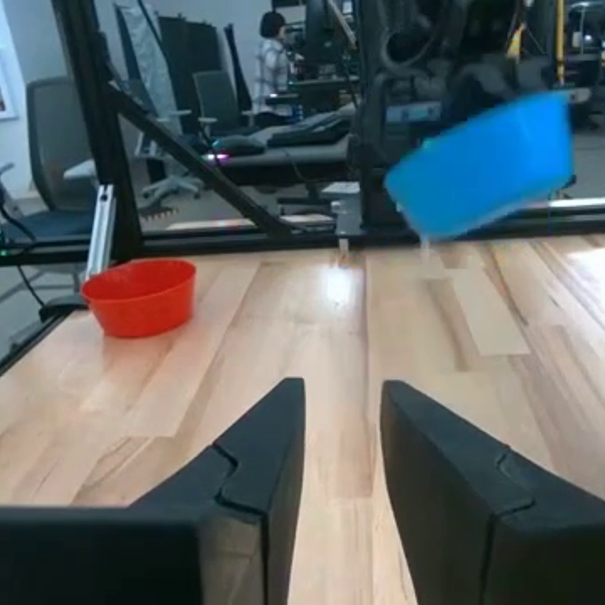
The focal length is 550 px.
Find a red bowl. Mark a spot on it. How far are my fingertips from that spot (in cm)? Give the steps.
Where the fingertips would meet: pixel (354, 399), depth ≈ 10.9 cm
Red bowl: pixel (147, 313), depth ≈ 53.1 cm
Ahead = object depth - fingertip depth = 53.1 - 10.9 = 42.2 cm
Right of the fingertips ≈ -16.1 cm
Down from the fingertips ≈ -1.2 cm
Straight-line distance = sqrt(ahead^2 + right^2 + down^2) = sqrt(42.2^2 + (-16.1)^2 + (-1.2)^2) = 45.2 cm
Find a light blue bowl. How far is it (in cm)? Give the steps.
Pixel: (494, 165)
Edges: (466, 123), (510, 212)
Span in the image = sqrt((510 - 466)^2 + (212 - 123)^2) = 99 px
Actual span ≈ 5.5 cm
Distance from the camera = focal length * actual span / span in the image = 550 * 5.5 / 99 = 30.6 cm
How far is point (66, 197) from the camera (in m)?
2.34
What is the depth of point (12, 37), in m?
4.26
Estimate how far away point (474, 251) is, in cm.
68.7
